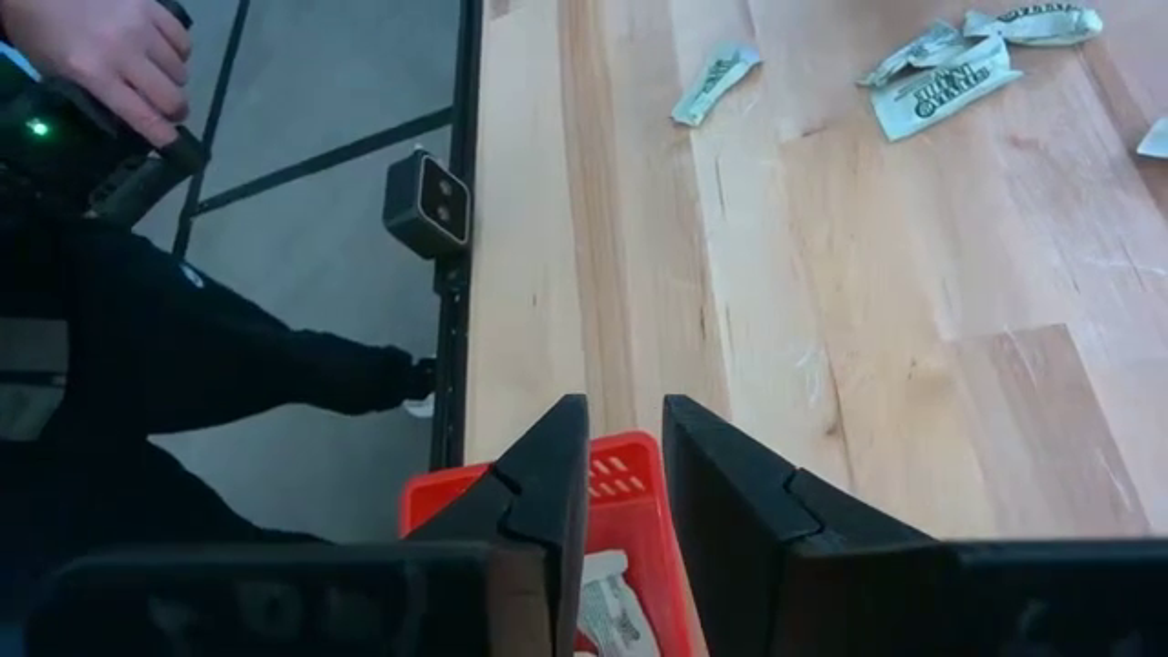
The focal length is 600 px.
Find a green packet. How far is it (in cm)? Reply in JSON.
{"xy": [736, 57], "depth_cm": 33.6}
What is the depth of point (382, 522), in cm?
122.7
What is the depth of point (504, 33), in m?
0.434
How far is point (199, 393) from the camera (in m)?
0.783
